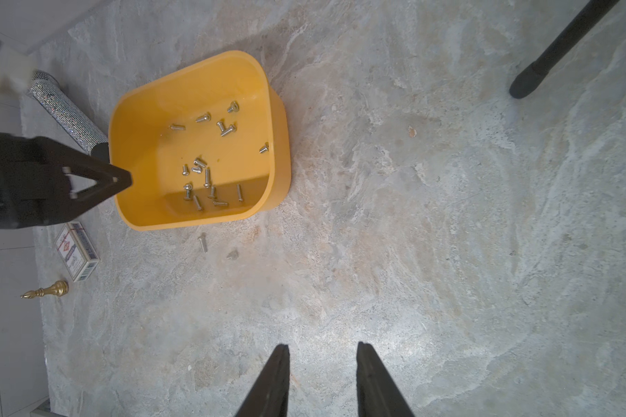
In the wrist view, how should the gripper be shifted to sit in line with the shallow yellow plastic storage box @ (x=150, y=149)?
=> Move 271 millimetres left and 17 millimetres up.
How far ahead, along the approach direction, is the shallow yellow plastic storage box from the gripper fingers?
=> That'd be 308 millimetres.
